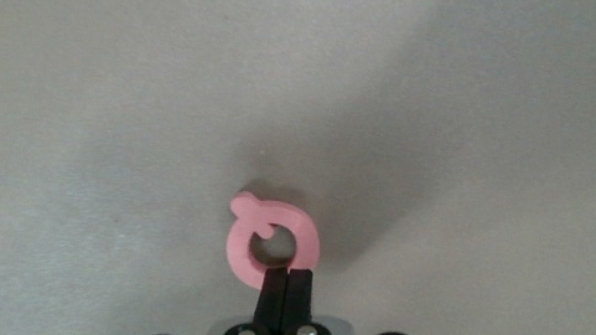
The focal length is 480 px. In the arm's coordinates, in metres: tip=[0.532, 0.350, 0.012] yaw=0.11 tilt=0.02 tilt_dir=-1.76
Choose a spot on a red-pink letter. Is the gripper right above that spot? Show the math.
Red-pink letter: at (269, 243)
Spot straight below the gripper: (289, 275)
Gap right in the picture ≈ -0.007 m
Gap up in the picture ≈ 0.012 m
Picture right, in the arm's axes = (cos(yaw), sin(yaw)) = (cos(0.11), sin(0.11)) = (0.994, 0.110)
Picture up, in the arm's axes = (-sin(yaw), cos(yaw)) = (-0.110, 0.994)
Move = gap right × picture right + gap up × picture up = -0.007 × (0.994, 0.110) + 0.012 × (-0.110, 0.994) = (-0.008, 0.011) m
Goal = tip + move = (0.532, 0.350) + (-0.008, 0.011) = (0.524, 0.361) m
Length of the move = √((-0.008)² + 0.011²) = 0.014 m
Lined up (within 0.02 m)? 0.014 < 0.02, so yes
